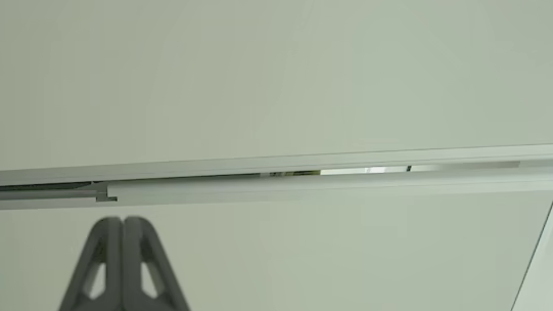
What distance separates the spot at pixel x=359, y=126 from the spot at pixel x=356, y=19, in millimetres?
160
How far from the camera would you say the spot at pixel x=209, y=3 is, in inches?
27.3
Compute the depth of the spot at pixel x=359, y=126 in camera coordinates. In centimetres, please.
82.9
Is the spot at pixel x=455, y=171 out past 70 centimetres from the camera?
yep
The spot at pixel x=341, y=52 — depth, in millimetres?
772
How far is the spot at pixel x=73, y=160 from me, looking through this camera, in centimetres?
72.8
